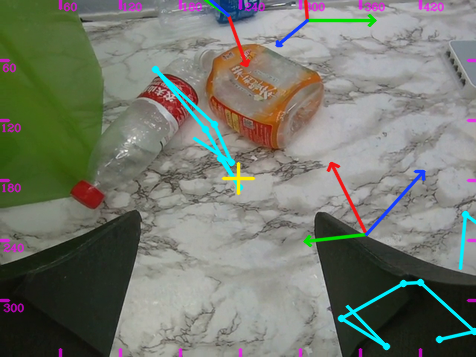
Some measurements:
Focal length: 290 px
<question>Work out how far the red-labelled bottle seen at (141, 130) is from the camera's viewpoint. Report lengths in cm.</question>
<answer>33.4 centimetres</answer>
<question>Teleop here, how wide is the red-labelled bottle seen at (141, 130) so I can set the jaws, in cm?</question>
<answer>6.3 centimetres</answer>
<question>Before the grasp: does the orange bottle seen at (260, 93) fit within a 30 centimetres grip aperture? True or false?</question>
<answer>true</answer>
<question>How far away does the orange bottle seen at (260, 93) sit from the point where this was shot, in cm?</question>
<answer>36.9 centimetres</answer>
